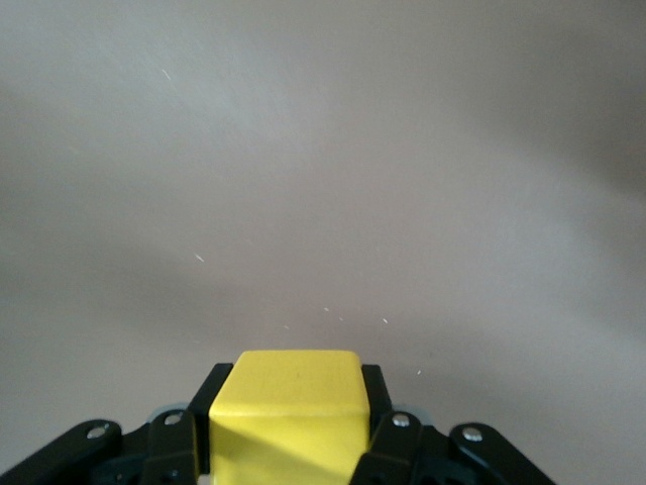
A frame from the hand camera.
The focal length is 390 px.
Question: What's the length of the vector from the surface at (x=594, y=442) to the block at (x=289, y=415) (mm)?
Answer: About 319 millimetres.

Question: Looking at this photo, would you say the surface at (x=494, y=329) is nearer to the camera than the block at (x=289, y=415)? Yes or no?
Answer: no

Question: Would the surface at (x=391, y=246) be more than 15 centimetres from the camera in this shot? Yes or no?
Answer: yes

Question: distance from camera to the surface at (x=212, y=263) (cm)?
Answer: It's 31.0 centimetres away.

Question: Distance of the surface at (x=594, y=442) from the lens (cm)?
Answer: Depth: 31.4 centimetres.

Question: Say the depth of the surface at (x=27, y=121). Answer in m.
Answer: The depth is 0.305 metres.

